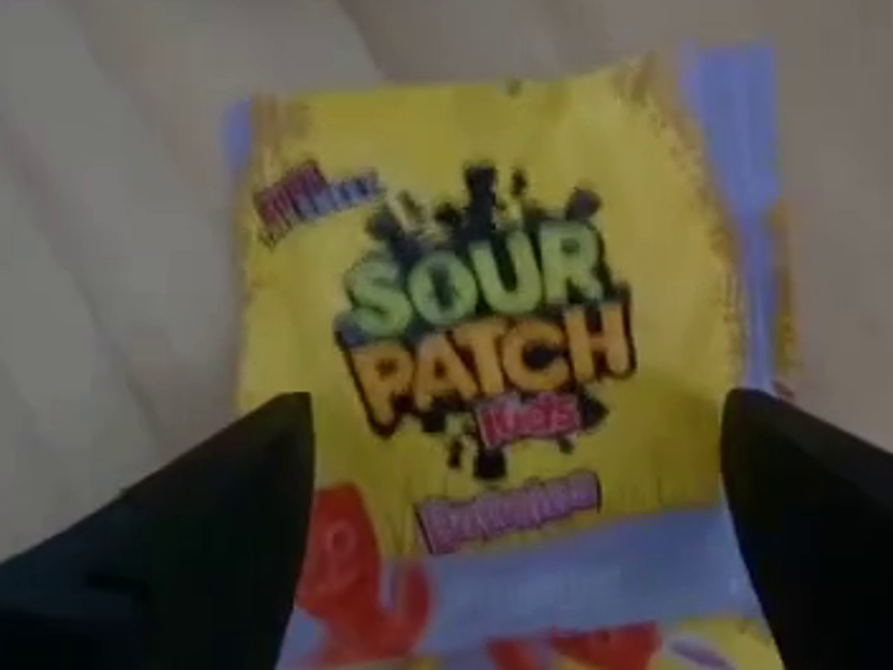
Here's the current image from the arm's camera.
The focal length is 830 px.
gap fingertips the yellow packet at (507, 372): 0.7 centimetres.
